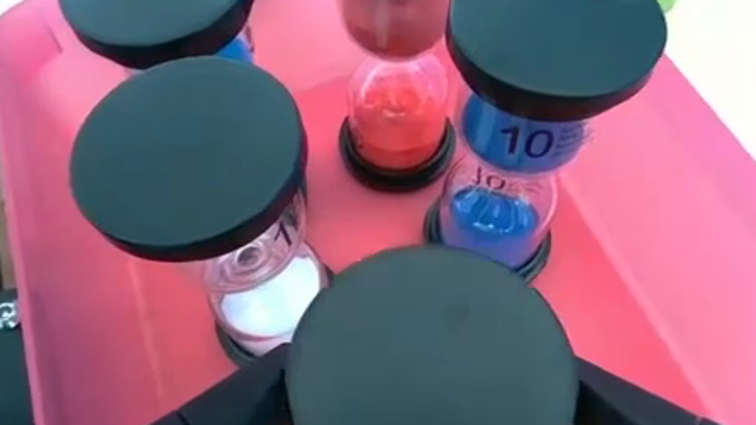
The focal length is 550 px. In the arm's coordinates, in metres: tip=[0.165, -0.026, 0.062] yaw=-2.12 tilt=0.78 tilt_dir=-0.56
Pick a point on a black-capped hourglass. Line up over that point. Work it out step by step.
Black-capped hourglass: pixel (431, 385)
Where the gripper would land: (416, 368)
Offset right in the image: about -0.001 m
Offset up in the image: about -0.010 m
Image right, in the arm's axes = (cos(yaw), sin(yaw)) = (cos(-2.12), sin(-2.12)) = (-0.522, -0.853)
Image up, in the arm's axes = (-sin(yaw), cos(yaw)) = (0.853, -0.522)
Move = offset right * image right + offset up * image up = -0.001 * (-0.522, -0.853) + (-0.010) * (0.853, -0.522) = (-0.008, 0.006) m
Target = tip + move = (0.165, -0.026) + (-0.008, 0.006) = (0.157, -0.020) m
Distance to move = sqrt((-0.008)^2 + 0.006^2) = 0.010 m
Lined up to begin with (within 0.02 m)? 0.010 < 0.02, so yes
